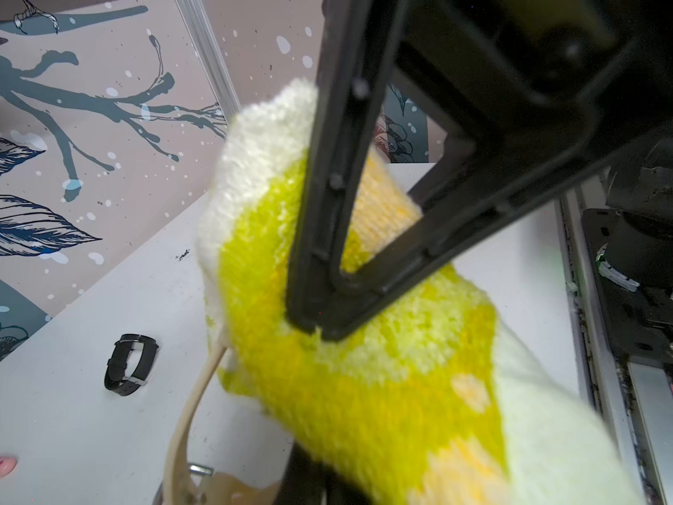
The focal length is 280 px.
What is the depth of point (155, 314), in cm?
42.7
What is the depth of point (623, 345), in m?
0.24
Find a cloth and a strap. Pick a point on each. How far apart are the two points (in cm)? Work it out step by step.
Cloth: at (427, 405), depth ≈ 6.2 cm
Strap: at (124, 384), depth ≈ 32.3 cm
Offset in the image plane ≈ 27.4 cm
Depth offset = 32.3 - 6.2 = 26.1 cm
Total distance = √(offset in the image plane² + depth offset²) = √(27.4² + 26.1²) = 37.8 cm
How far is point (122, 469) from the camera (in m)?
0.27
